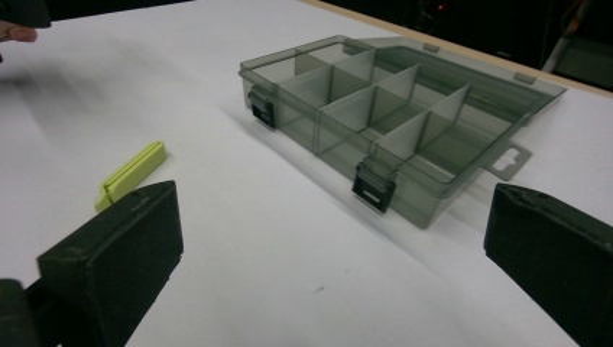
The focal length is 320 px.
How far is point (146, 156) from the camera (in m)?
0.22
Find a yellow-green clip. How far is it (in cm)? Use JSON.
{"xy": [136, 169], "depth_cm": 20.8}
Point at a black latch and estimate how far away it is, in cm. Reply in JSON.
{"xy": [373, 188], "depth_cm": 19.5}
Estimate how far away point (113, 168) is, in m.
0.23
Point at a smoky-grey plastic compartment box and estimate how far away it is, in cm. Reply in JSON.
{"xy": [424, 139], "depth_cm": 23.8}
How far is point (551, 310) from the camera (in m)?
0.07
